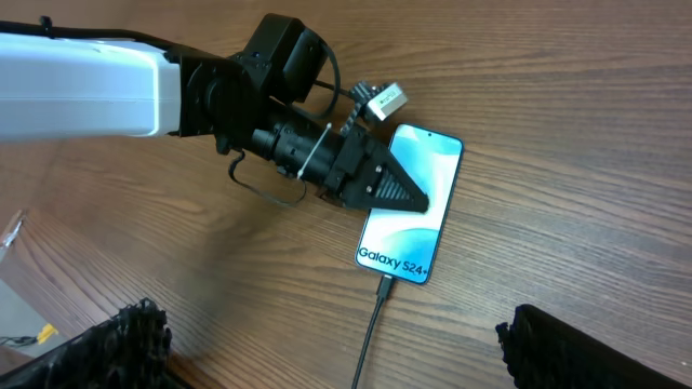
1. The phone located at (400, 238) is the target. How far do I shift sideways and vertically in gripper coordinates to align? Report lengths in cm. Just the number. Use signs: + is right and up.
6, -12
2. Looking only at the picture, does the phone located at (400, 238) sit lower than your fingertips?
no
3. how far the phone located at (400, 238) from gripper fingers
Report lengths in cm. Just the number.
27
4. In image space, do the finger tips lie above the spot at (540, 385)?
yes
